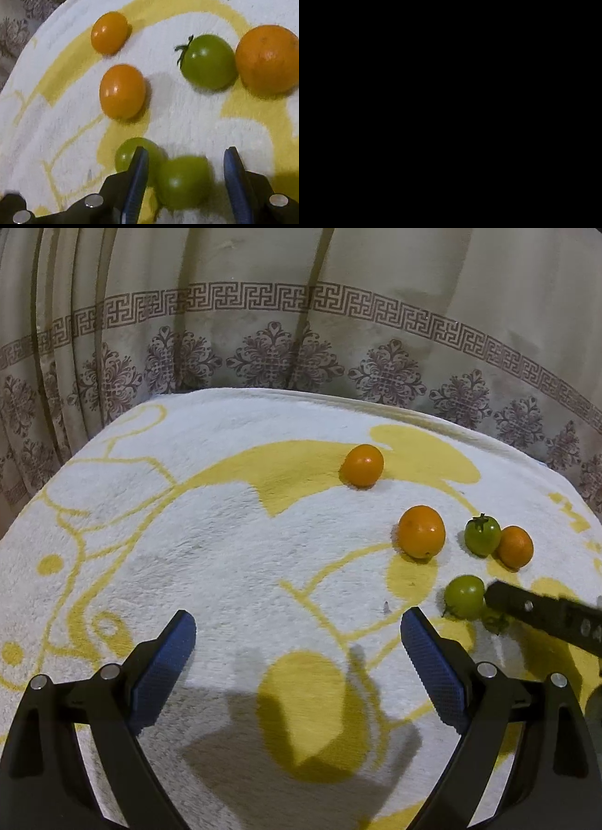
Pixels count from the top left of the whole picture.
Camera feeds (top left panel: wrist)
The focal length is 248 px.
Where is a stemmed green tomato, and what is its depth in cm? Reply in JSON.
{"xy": [207, 62], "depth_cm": 14.0}
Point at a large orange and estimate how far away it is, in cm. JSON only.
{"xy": [270, 59], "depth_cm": 11.8}
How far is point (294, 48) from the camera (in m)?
0.115
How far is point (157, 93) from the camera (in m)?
0.181
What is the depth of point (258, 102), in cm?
13.8
